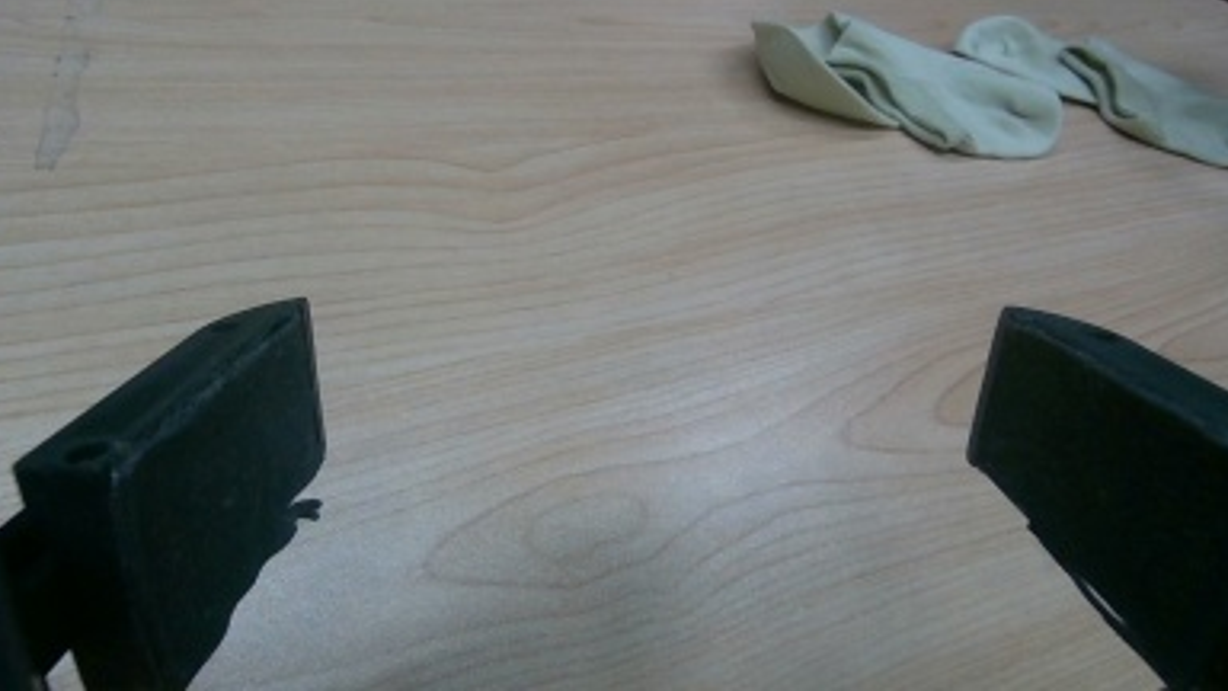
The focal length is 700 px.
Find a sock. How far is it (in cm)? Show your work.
Position in the image: (970, 110)
Edge pixels: (759, 37), (1053, 137)
Size in the image = √((1053 − 759)² + (137 − 37)²) = 311 px
Physical size ≈ 12.9 cm
Distance from the camera = focal length × physical size ÷ size in the image = 700 × 12.9 ÷ 311 = 29.0 cm
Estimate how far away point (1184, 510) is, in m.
0.064
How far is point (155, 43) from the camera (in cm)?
24.6
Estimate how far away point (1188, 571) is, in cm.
6.4
